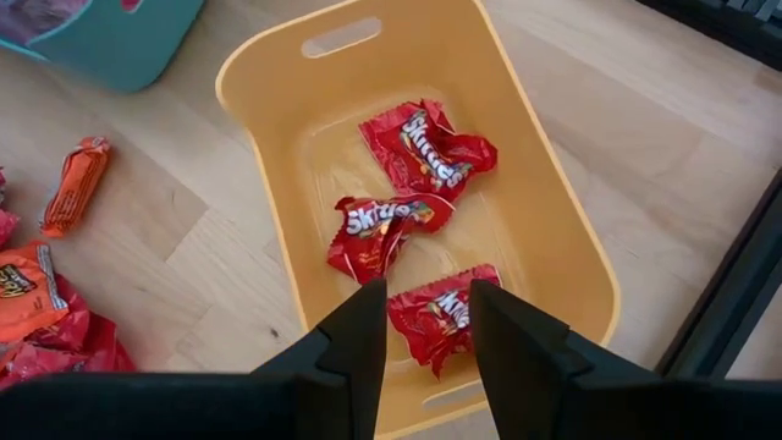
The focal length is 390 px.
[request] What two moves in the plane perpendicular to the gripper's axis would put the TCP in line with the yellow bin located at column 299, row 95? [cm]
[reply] 6.9 centimetres left / 4.4 centimetres up
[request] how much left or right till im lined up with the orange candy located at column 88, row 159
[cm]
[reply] 22.3 centimetres left
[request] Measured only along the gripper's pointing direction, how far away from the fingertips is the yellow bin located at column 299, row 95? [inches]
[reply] approximately 6.3 inches
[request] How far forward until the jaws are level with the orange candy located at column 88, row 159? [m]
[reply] approximately 0.172 metres
